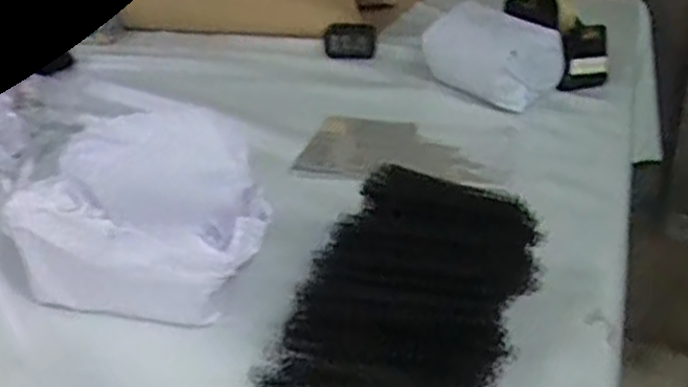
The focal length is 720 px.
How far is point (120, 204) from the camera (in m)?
0.619
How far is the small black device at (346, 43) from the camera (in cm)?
123.8
